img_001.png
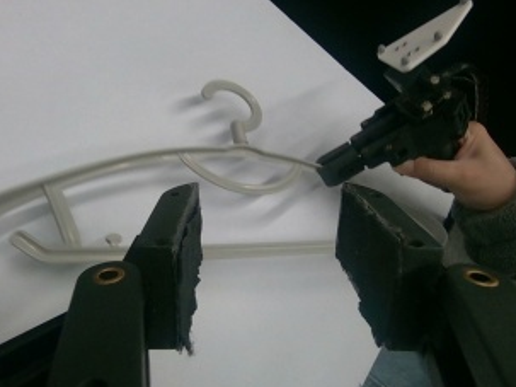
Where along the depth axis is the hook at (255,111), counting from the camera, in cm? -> It's about 41.3 cm away.
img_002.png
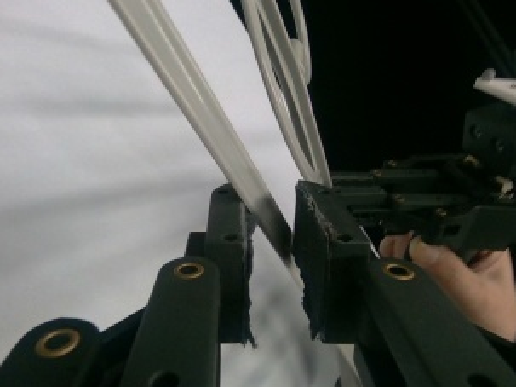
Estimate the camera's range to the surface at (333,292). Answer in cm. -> 7.7 cm.
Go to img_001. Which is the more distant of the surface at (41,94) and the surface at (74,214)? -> The farther one is the surface at (41,94).
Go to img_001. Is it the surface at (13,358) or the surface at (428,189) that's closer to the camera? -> The surface at (13,358), I think.
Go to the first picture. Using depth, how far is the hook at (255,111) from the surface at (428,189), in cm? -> Close to 25.3 cm.
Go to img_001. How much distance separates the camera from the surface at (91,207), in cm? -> It's about 27.0 cm away.
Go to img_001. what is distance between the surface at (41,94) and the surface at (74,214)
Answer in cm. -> About 12.0 cm apart.
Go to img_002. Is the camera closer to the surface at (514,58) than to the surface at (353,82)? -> Yep.
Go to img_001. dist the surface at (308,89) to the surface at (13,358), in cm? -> Estimated: 48.9 cm.
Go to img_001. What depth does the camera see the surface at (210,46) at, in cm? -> 45.7 cm, roughly.
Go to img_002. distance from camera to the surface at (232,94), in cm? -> That's 41.3 cm.
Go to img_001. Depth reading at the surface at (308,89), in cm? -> I'd estimate 50.5 cm.
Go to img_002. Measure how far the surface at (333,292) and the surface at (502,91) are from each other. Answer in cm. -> Around 20.7 cm.
